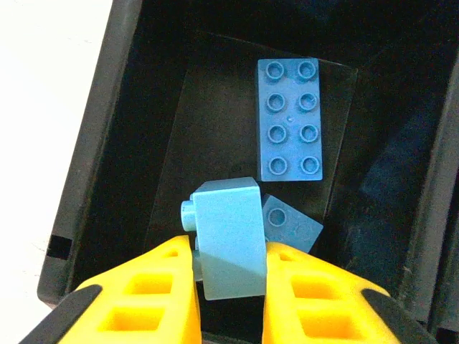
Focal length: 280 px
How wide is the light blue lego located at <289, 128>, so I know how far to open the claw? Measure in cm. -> 3.2
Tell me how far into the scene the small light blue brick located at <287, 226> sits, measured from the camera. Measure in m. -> 0.143
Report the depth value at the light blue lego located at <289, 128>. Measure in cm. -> 14.5
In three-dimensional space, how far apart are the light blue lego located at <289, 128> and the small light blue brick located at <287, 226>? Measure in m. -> 0.050
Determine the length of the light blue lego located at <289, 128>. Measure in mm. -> 63
